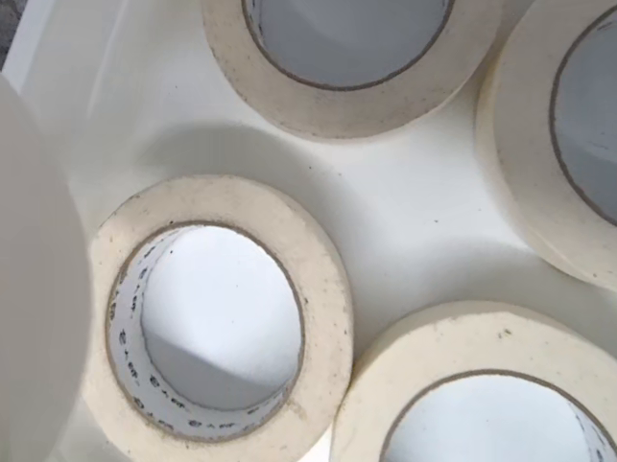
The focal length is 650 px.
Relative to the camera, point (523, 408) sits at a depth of 278 millimetres.
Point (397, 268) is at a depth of 283 millimetres.
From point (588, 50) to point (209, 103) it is 156 millimetres.
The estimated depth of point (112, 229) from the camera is 261 millimetres.
